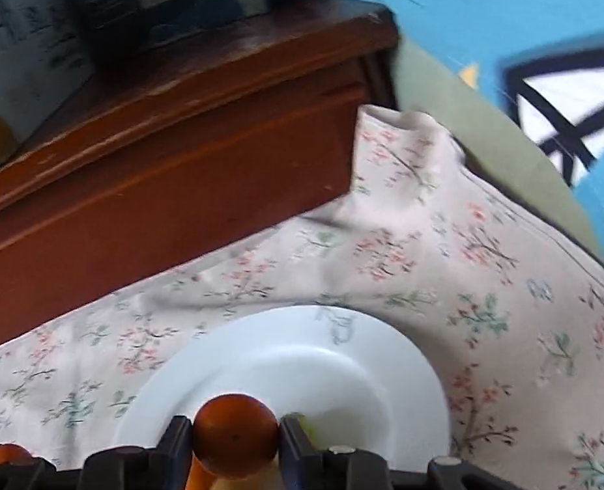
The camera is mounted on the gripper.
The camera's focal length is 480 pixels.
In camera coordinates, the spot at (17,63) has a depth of 37.2 centimetres.
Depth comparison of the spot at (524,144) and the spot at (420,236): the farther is the spot at (420,236).
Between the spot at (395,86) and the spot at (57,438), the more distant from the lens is the spot at (395,86).
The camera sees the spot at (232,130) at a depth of 36.6 centimetres.
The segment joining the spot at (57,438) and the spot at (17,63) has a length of 33.7 centimetres.
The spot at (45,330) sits 40.9 centimetres from the camera.
